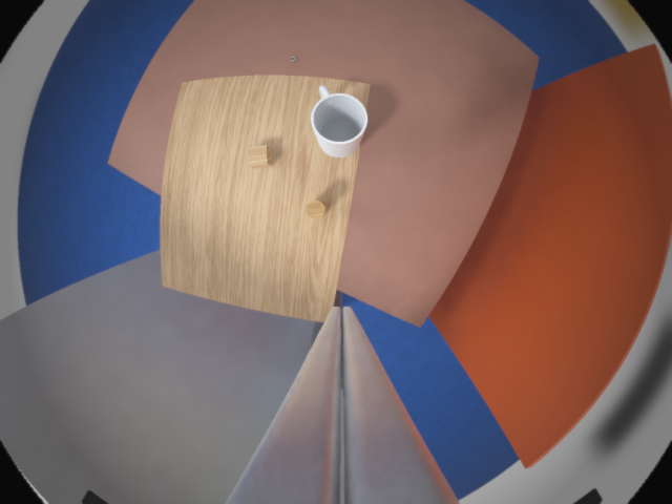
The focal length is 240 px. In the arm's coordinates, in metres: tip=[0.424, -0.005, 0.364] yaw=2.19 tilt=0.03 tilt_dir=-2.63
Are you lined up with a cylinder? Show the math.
Cylinder: pixel (316, 209)
Where the gripper would land: (340, 235)
Offset right in the image ≈ -0.034 m
Offset up in the image ≈ 0.050 m
Image right, in the arm's axes = (cos(yaw), sin(yaw)) = (cos(2.19), sin(2.19)) = (-0.580, 0.814)
Image up, in the arm's axes = (-sin(yaw), cos(yaw)) = (-0.814, -0.580)
Move = offset right × image right + offset up × image up = -0.034 × (-0.580, 0.814) + 0.050 × (-0.814, -0.580) = (-0.021, -0.057) m
New position = tip + move = (0.424, -0.005) + (-0.021, -0.057) = (0.403, -0.062) m
Distance to move = √((-0.021)² + (-0.057)²) = 0.061 m
Lined up (within 0.02 m)? 0.061 ≥ 0.02, so no
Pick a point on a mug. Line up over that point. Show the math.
Mug: pixel (338, 123)
Where the gripper would land: (340, 235)
Offset right in the image ≈ 0.000 m
Offset up in the image ≈ 0.198 m
Image right, in the arm's axes = (cos(yaw), sin(yaw)) = (cos(2.19), sin(2.19)) = (-0.580, 0.814)
Image up, in the arm's axes = (-sin(yaw), cos(yaw)) = (-0.814, -0.580)
Move = offset right × image right + offset up × image up = 0.000 × (-0.580, 0.814) + 0.198 × (-0.814, -0.580) = (-0.161, -0.115) m
New position = tip + move = (0.424, -0.005) + (-0.161, -0.115) = (0.263, -0.120) m
Distance to move = √((-0.161)² + (-0.115)²) = 0.198 m
Lined up before moving (within 0.02 m)? 0.198 ≥ 0.02, so no
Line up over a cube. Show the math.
Cube: pixel (259, 156)
Where the gripper would land: (340, 235)
Offset right in the image ≈ -0.129 m
Offset up in the image ≈ 0.140 m
Image right, in the arm's axes = (cos(yaw), sin(yaw)) = (cos(2.19), sin(2.19)) = (-0.580, 0.814)
Image up, in the arm's axes = (-sin(yaw), cos(yaw)) = (-0.814, -0.580)
Move = offset right × image right + offset up × image up = -0.129 × (-0.580, 0.814) + 0.140 × (-0.814, -0.580) = (-0.039, -0.186) m
New position = tip + move = (0.424, -0.005) + (-0.039, -0.186) = (0.385, -0.191) m
Distance to move = √((-0.039)² + (-0.186)²) = 0.190 m
Lined up before moving (within 0.02 m)? 0.190 ≥ 0.02, so no
